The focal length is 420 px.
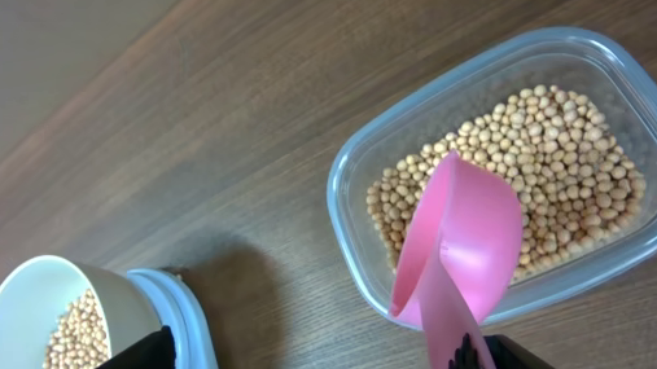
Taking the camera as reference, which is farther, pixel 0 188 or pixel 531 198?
pixel 0 188

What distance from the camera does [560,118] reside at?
22.4cm

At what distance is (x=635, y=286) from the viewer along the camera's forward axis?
0.726ft

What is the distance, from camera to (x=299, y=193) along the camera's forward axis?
0.335 metres

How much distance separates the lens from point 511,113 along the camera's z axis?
9.28 inches

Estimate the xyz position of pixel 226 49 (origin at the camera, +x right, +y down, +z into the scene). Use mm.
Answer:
(-99, -130, 410)

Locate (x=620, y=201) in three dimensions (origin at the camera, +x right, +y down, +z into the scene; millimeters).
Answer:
(143, 8, 203)

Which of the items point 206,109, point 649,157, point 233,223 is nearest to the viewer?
point 649,157

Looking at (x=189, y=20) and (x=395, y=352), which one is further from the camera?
(x=189, y=20)

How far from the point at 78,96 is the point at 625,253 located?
0.567 meters

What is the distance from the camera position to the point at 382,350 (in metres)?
0.278

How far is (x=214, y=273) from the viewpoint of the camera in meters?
0.359

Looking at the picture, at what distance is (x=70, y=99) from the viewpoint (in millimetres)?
522

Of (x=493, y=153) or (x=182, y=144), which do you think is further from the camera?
(x=182, y=144)

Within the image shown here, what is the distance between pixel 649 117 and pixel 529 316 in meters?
0.127

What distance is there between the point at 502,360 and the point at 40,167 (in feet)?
1.958

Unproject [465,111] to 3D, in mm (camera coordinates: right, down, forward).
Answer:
(78, -41, 238)

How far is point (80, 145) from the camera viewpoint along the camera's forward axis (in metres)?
0.492

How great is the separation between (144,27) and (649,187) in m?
0.487

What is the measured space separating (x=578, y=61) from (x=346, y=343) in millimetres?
220

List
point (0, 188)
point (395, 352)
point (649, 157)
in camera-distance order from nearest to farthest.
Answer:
point (649, 157), point (395, 352), point (0, 188)

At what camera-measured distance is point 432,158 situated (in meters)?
0.256

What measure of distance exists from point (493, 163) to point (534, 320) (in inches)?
3.74
